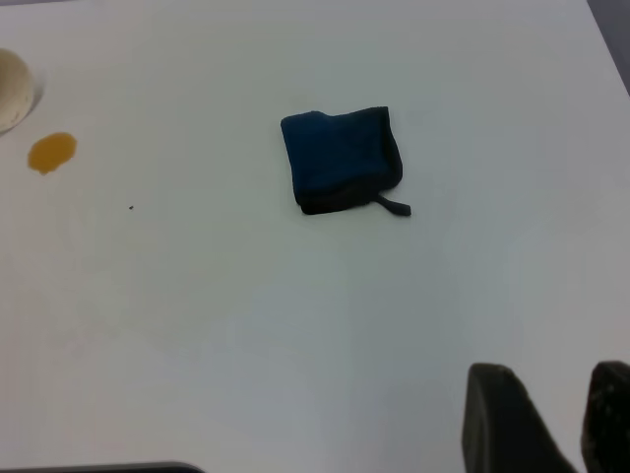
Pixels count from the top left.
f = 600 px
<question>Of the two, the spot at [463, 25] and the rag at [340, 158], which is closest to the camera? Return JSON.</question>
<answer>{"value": "rag at [340, 158]"}</answer>
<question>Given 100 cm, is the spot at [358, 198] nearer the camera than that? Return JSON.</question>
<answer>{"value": true}</answer>
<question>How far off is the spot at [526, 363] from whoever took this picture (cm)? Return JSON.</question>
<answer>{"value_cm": 48.0}</answer>
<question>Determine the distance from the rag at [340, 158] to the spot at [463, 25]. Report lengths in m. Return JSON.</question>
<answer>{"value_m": 0.242}</answer>
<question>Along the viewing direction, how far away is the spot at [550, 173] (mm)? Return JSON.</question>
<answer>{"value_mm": 574}</answer>
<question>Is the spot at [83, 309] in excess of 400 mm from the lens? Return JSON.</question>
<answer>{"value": true}</answer>
